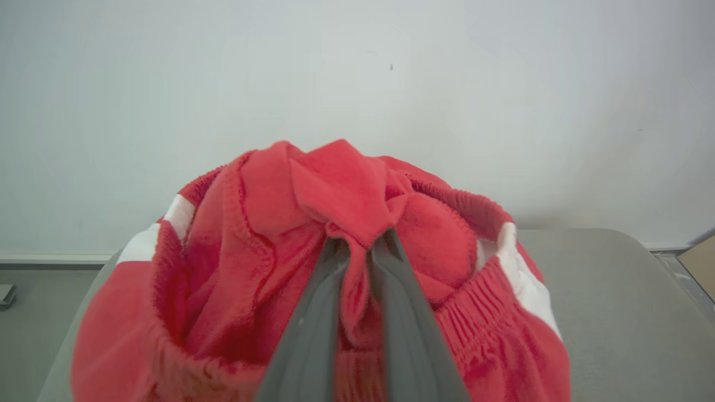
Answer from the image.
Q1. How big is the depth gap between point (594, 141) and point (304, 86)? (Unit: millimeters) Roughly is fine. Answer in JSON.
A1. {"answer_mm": 173}

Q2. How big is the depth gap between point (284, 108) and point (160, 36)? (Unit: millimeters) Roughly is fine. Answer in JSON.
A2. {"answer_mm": 100}

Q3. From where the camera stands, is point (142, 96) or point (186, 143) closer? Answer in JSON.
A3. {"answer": "point (142, 96)"}

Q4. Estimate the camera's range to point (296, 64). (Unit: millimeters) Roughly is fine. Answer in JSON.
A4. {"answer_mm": 390}

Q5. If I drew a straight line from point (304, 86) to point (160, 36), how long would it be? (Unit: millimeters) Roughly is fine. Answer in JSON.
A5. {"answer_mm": 191}

